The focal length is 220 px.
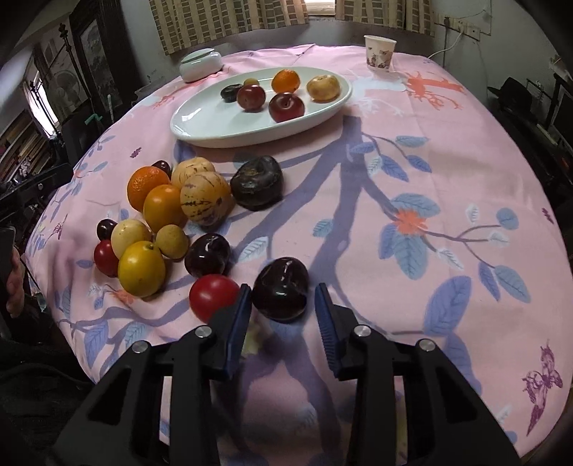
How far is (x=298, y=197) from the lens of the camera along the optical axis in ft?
0.581

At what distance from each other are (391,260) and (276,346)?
90 mm

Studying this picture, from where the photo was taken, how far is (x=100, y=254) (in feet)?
0.466

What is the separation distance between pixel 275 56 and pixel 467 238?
0.676 meters

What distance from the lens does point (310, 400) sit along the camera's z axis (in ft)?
0.257

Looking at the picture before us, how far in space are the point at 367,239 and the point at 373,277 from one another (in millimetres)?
28

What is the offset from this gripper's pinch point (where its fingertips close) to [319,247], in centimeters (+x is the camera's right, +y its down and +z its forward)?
(2.3, -2.7, 1.8)

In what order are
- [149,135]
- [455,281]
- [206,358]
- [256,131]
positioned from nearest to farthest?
[206,358]
[455,281]
[256,131]
[149,135]

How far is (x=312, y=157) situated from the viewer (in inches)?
7.92

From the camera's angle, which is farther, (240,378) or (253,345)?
(253,345)

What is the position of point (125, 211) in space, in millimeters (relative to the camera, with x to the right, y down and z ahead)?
(-183, -26, 206)

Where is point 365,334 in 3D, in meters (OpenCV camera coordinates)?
(0.031, 0.038, 0.073)

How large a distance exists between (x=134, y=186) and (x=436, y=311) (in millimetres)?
260

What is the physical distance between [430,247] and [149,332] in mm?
192

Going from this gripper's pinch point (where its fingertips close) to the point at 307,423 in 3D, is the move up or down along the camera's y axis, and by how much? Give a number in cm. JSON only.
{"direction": "down", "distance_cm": 4.8}

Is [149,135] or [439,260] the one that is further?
[149,135]

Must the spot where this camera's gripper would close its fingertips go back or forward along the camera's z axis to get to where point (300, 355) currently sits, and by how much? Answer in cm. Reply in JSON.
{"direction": "back", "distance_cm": 2.0}

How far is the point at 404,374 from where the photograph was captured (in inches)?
2.42

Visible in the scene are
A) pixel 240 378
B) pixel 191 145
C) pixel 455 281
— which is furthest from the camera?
pixel 191 145

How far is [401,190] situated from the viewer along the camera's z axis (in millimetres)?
165

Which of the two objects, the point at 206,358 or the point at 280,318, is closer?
the point at 206,358

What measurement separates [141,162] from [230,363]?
1.032ft

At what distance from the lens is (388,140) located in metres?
0.193

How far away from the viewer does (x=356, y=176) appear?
7.10 inches

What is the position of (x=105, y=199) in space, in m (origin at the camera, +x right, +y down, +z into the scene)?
(-0.255, -0.050, 0.236)

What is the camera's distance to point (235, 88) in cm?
29.7

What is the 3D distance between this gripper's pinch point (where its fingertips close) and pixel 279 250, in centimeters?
3.5
